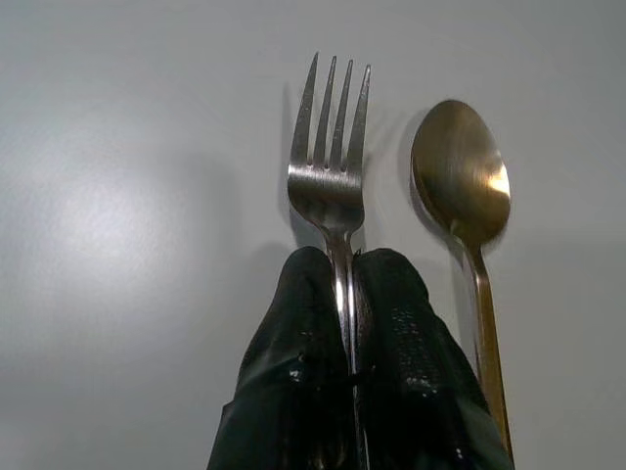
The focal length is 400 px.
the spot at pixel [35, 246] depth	10.0 cm
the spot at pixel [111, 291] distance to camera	10.1 cm
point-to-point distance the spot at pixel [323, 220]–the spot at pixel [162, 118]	5.8 cm
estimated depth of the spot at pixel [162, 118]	11.8 cm
